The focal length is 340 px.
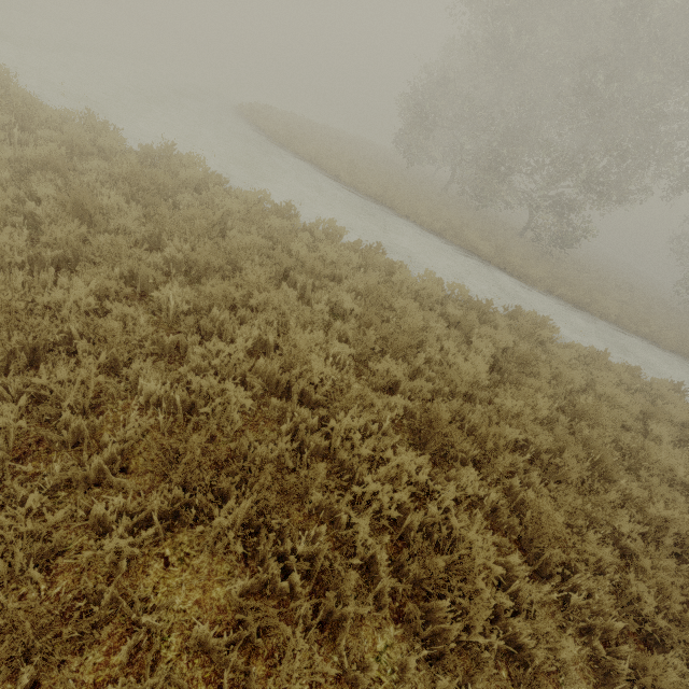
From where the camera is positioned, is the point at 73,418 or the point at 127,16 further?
the point at 127,16

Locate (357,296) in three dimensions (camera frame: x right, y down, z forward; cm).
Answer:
(29, -102, 734)

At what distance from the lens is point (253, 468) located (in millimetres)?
2979

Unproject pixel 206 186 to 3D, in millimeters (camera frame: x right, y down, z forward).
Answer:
(-3338, -3806, 8312)

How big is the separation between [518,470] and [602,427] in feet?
8.73

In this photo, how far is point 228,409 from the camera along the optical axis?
3545 millimetres

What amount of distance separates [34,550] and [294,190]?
13144 mm

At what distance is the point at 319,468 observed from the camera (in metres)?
3.25

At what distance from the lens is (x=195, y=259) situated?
219 inches

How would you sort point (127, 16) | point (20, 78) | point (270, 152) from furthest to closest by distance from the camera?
point (127, 16)
point (270, 152)
point (20, 78)

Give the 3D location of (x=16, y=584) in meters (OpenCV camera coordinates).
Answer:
(-2.15, 1.57, 2.26)

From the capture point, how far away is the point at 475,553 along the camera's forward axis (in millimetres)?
3217

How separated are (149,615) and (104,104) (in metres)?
16.3

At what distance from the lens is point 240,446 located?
11.0 feet

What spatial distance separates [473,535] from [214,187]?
8.34m

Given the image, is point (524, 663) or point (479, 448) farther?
point (479, 448)

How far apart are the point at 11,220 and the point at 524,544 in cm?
783

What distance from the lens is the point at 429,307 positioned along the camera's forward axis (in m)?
8.11

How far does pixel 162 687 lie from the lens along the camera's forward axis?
216cm

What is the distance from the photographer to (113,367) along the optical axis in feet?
12.5

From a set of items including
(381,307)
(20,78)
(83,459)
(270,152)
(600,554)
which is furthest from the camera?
(270,152)

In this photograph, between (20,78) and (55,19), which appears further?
(55,19)

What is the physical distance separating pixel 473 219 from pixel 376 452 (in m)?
22.8
